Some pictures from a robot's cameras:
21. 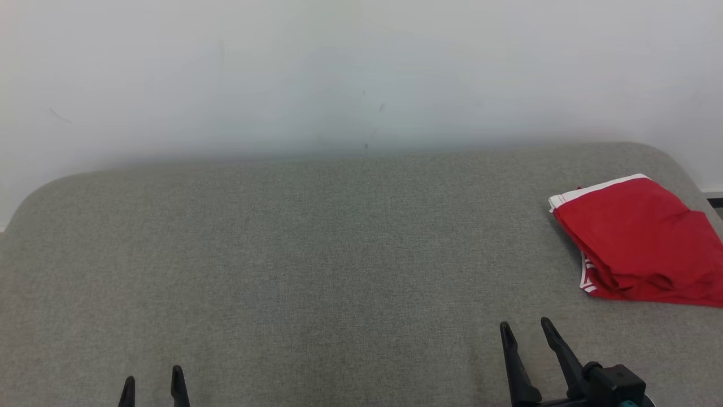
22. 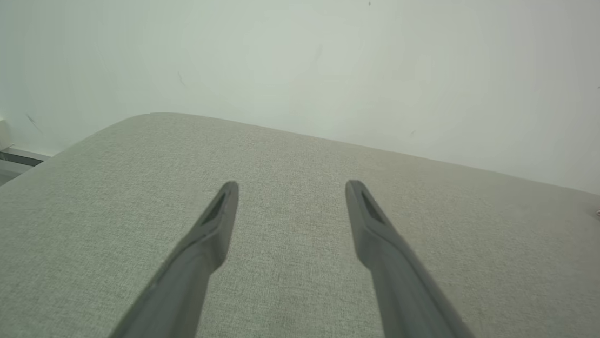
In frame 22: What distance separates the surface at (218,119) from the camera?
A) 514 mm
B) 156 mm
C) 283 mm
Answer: A)
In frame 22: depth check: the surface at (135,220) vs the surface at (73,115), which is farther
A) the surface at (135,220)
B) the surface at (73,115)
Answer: B)
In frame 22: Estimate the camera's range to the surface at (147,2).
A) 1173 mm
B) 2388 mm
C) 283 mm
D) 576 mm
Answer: D)
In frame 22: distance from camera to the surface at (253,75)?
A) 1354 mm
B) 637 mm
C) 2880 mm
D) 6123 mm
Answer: B)
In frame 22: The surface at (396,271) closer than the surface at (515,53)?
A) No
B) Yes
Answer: B)
